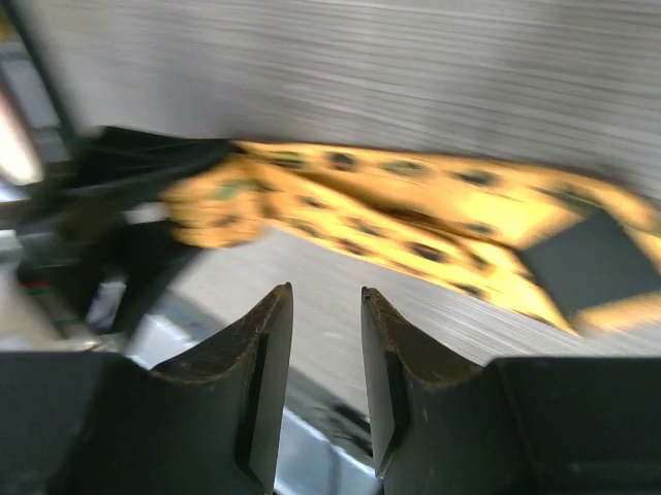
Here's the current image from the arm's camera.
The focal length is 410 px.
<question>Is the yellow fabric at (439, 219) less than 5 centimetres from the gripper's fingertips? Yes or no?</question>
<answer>No.</answer>
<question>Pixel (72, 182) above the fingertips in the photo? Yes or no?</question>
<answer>Yes.</answer>
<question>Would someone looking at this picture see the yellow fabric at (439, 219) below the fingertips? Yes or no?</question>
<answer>No.</answer>
